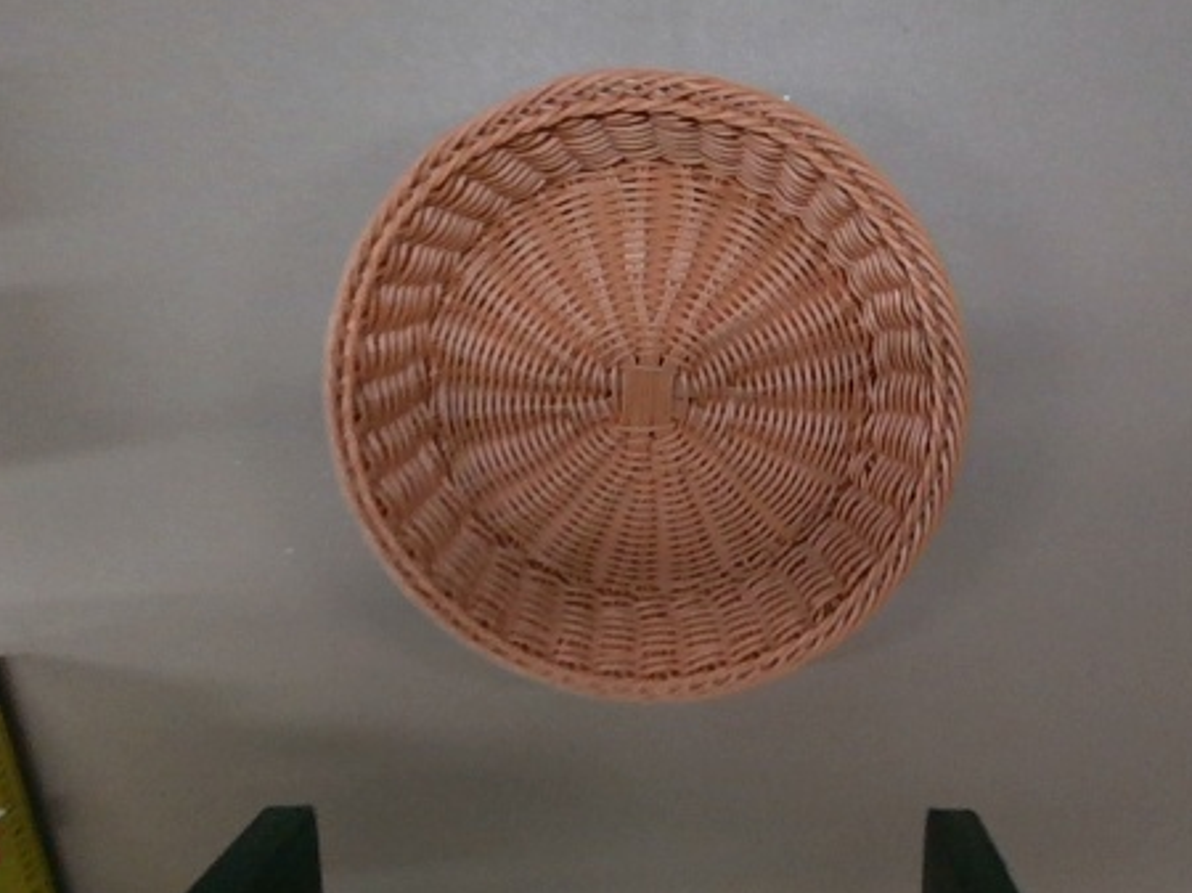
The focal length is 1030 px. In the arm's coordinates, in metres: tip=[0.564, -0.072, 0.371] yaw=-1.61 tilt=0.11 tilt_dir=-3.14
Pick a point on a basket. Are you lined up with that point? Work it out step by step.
Basket: at (650, 388)
Where the gripper would land: (673, 405)
Error right in the picture ≈ -0.010 m
Error up in the picture ≈ 0.010 m
Picture right, in the arm's axes = (cos(yaw), sin(yaw)) = (cos(-1.61), sin(-1.61)) = (-0.039, -0.999)
Picture up, in the arm's axes = (-sin(yaw), cos(yaw)) = (0.999, -0.039)
Move = error right * picture right + error up * picture up = -0.010 * (-0.039, -0.999) + 0.010 * (0.999, -0.039) = (0.010, 0.010) m
Goal = tip + move = (0.564, -0.072) + (0.010, 0.010) = (0.574, -0.062) m
Length of the move = sqrt(0.010^2 + 0.010^2) = 0.014 m
Lined up (within 0.02 m)? 0.014 < 0.02, so yes
